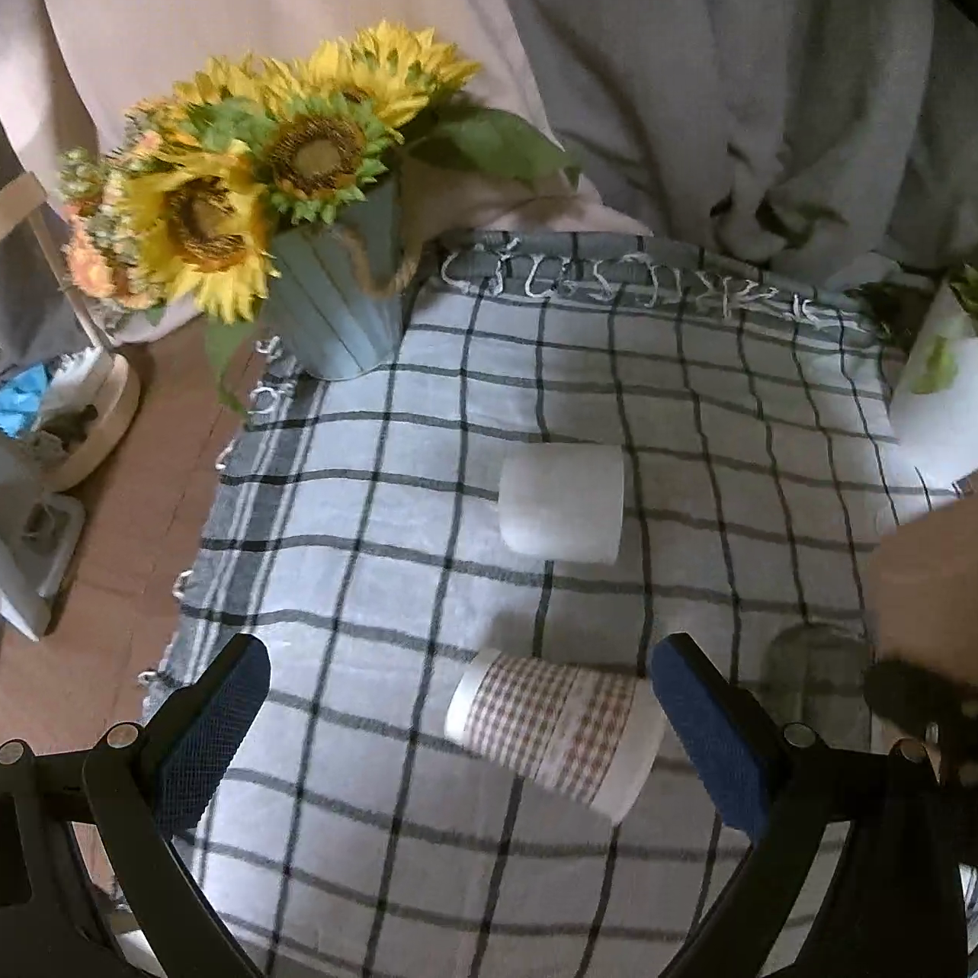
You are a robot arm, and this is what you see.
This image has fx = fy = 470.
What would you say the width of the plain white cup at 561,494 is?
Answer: around 2.5 inches
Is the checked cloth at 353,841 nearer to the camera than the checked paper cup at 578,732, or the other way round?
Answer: the checked paper cup
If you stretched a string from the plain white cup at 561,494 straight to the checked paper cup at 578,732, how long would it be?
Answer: around 4.6 inches
